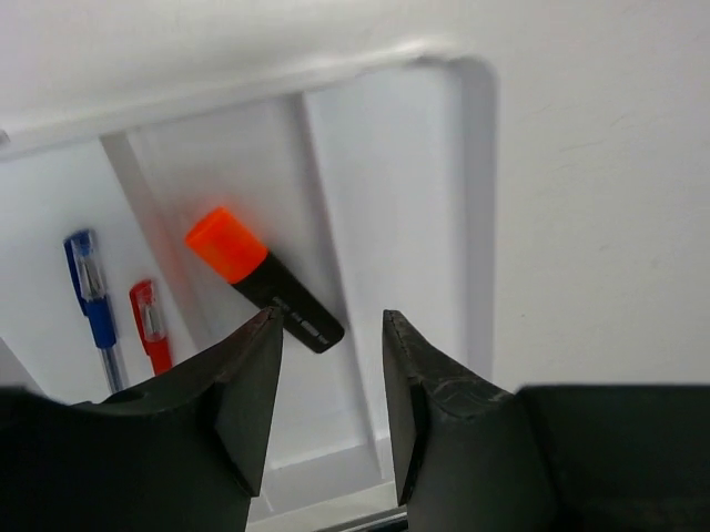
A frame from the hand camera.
Which is farther from the spot the photo was taken from, the spot at pixel (208,454) or the spot at pixel (277,458)? Tell me briefly.
The spot at pixel (277,458).
Quick one: depth of the spot at pixel (115,184)? [cm] Answer in a sentence.
I'd say 20.2 centimetres.
Range to the spot at pixel (33,412)? [cm] Tell me briefly.
3.7 centimetres or so.
what depth is the spot at pixel (446,172) at
[cm] Tell me briefly.
Somewhere near 23.3 centimetres.
How far is the spot at pixel (549,21) from where the picture was taken? [cm] Answer in a sentence.
The camera is 20.6 centimetres from the spot at pixel (549,21).
what depth is the spot at pixel (318,145) at
[cm] Answer in a sentence.
The depth is 21.2 centimetres.
